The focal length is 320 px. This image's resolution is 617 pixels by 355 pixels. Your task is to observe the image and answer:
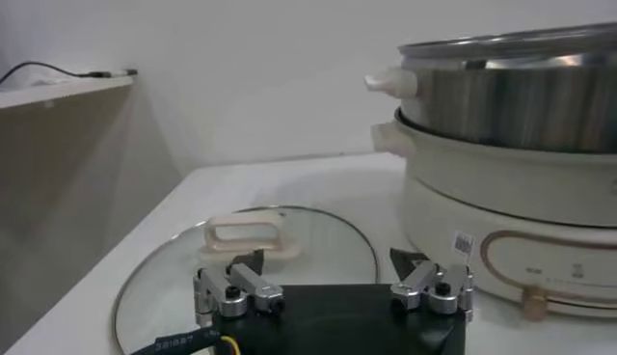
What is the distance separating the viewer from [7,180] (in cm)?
73.5

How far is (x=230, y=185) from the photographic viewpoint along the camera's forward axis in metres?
0.599

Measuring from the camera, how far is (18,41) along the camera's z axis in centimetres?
62.2

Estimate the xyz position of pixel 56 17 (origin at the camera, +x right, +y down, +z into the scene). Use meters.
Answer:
(-0.491, -0.312, 0.603)

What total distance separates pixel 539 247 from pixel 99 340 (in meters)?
0.390

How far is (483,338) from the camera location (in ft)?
0.833

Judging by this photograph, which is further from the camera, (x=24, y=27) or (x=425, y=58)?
(x=24, y=27)

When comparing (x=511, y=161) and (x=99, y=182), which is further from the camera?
(x=99, y=182)

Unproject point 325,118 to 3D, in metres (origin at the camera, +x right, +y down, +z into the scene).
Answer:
(0.029, -0.131, 0.667)

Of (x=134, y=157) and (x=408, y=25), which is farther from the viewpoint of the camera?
(x=134, y=157)

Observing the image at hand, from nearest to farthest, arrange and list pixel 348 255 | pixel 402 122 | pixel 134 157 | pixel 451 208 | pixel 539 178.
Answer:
pixel 539 178 → pixel 451 208 → pixel 402 122 → pixel 348 255 → pixel 134 157

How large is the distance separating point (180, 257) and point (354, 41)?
0.487 meters

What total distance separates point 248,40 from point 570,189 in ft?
1.865

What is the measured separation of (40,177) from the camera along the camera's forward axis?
2.392ft

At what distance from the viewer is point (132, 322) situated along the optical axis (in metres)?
0.306

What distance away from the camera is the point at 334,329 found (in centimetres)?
13.7

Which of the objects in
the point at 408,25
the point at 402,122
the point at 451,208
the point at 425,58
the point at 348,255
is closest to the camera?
the point at 425,58

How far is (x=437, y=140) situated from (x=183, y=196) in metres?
0.460

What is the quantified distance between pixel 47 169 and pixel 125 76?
322 millimetres

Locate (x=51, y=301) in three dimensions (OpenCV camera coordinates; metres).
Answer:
(-0.727, 0.337, 0.876)

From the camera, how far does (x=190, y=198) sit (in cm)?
56.6

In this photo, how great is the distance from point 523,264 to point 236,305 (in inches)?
9.09

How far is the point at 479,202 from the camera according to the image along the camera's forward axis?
26.5 centimetres
